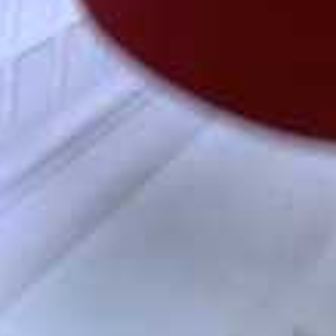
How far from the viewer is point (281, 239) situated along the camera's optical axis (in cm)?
33.1

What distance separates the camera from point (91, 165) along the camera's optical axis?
13.80 inches

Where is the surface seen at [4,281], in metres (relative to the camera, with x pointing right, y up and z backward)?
(-0.069, -0.048, -0.275)

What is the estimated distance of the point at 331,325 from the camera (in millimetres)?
293

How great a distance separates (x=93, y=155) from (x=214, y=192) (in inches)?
2.54

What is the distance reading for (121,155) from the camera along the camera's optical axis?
36.2 centimetres

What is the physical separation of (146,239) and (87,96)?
0.097m

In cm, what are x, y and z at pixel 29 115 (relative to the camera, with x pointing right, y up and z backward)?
(-6.8, 2.6, -32.5)

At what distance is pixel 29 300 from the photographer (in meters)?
0.269

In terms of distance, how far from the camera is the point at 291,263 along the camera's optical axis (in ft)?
1.042

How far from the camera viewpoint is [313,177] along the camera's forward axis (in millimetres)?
374

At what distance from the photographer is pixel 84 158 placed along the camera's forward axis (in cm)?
35.4

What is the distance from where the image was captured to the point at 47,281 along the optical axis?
28.0 centimetres

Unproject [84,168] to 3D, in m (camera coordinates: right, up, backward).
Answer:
(-0.044, 0.000, -0.348)

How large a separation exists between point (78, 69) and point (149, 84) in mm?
84
